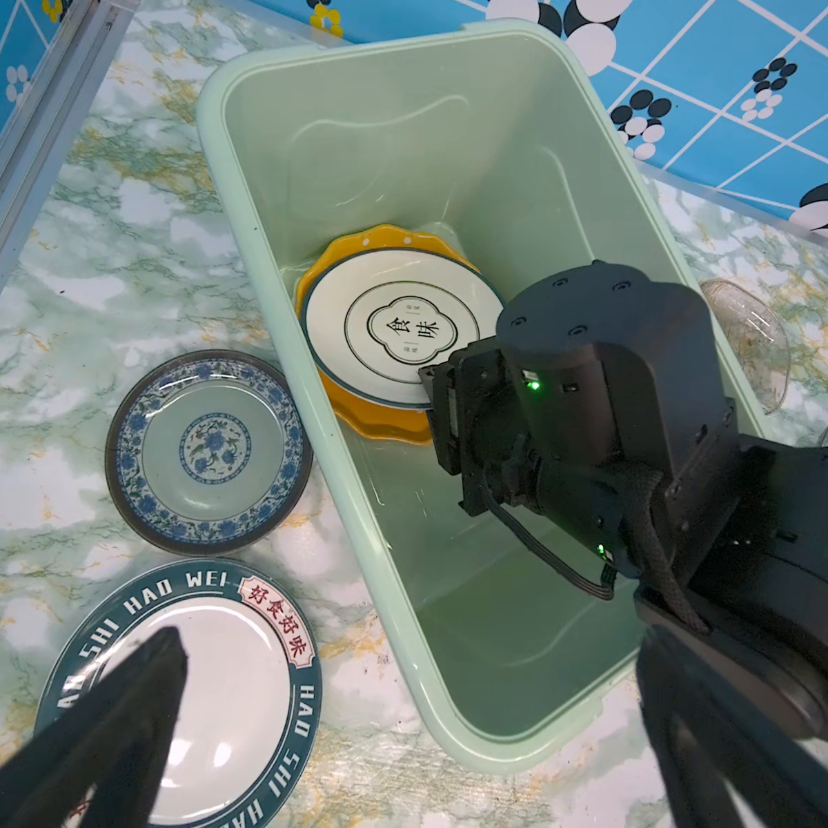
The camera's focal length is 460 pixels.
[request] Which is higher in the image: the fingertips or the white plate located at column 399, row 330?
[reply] The white plate located at column 399, row 330
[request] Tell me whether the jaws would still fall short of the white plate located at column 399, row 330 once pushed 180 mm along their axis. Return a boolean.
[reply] True
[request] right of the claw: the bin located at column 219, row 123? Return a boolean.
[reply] False
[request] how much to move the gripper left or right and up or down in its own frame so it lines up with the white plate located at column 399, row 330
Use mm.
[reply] 2 mm left, 58 mm down
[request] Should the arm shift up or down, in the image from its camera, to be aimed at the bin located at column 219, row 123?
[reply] Up
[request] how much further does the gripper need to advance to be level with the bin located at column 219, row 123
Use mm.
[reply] About 212 mm
